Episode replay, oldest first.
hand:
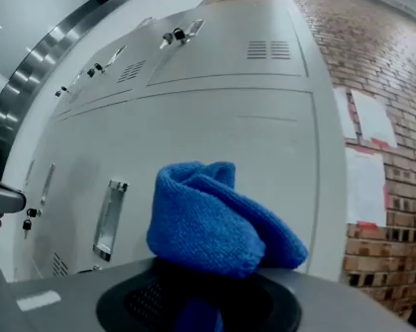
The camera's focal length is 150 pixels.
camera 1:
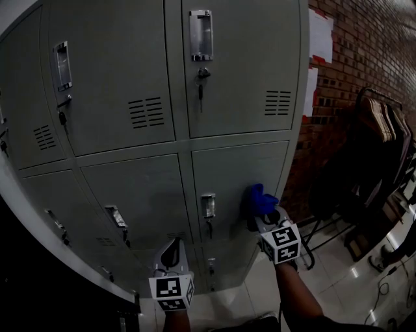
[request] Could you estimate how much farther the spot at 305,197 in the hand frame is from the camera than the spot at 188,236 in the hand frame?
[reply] 0.052 meters.
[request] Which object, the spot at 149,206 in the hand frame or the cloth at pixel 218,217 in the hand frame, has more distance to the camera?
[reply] The spot at 149,206 in the hand frame.
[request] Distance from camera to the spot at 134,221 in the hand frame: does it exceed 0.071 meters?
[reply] Yes.
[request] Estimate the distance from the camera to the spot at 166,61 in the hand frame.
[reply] 0.268 meters.
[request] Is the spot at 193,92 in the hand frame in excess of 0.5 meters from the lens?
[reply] No.
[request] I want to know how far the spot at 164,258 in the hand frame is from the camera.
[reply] 0.067 meters.
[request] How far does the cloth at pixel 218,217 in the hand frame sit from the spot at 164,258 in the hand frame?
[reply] 0.035 meters.
